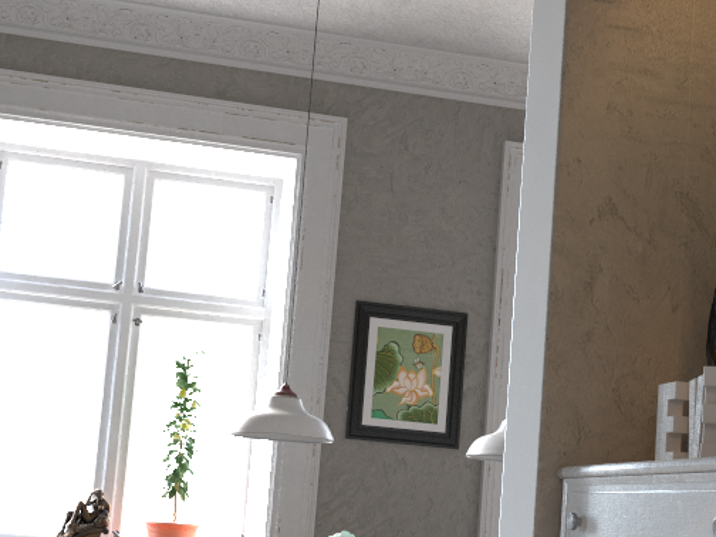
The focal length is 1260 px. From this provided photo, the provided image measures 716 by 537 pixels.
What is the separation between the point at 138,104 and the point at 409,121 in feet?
4.04

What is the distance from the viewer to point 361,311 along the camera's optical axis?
560 centimetres

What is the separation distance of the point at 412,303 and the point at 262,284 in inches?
29.5

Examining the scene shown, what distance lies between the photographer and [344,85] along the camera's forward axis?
19.0 ft

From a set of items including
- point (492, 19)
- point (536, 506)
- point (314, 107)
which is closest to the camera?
point (536, 506)

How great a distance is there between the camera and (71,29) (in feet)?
18.2

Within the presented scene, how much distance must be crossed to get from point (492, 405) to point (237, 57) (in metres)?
1.93

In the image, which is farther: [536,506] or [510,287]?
[510,287]

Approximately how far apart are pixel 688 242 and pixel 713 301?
0.13m

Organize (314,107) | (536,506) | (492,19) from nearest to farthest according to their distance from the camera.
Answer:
(536,506) → (492,19) → (314,107)

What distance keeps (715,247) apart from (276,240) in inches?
151

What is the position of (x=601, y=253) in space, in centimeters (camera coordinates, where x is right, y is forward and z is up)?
(43, 223, 2)

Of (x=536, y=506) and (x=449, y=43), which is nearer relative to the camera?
(x=536, y=506)

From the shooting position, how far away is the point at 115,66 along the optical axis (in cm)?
557

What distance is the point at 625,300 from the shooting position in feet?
7.30

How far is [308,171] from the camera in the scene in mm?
5647

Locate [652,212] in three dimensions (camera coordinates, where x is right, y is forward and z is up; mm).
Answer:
(521, 2265, 97)

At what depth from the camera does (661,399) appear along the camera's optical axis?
2044mm

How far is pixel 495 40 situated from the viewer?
5.60 metres

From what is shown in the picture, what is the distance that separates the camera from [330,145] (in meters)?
5.70

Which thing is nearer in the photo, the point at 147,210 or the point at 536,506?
the point at 536,506

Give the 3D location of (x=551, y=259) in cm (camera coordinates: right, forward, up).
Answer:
(34, 221, 1)

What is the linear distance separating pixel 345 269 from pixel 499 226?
745 mm
